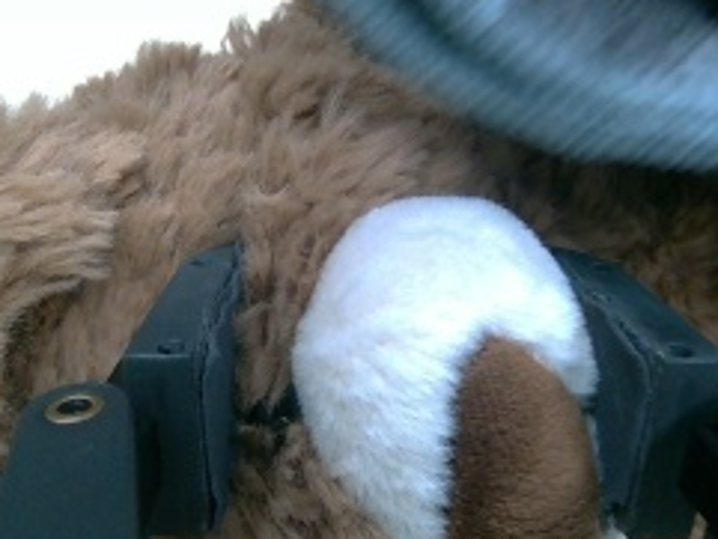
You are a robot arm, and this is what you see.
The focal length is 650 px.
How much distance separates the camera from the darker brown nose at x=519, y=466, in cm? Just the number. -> 6.9
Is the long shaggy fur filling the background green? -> No, the shaggy fur is brown.
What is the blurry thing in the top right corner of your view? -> It's something soft and grey-blue that looks like ribbed fabric.
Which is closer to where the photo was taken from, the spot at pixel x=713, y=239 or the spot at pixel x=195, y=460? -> spot at pixel x=195, y=460
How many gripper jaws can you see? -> Two.
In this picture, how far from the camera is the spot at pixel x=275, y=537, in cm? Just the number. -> 7.7
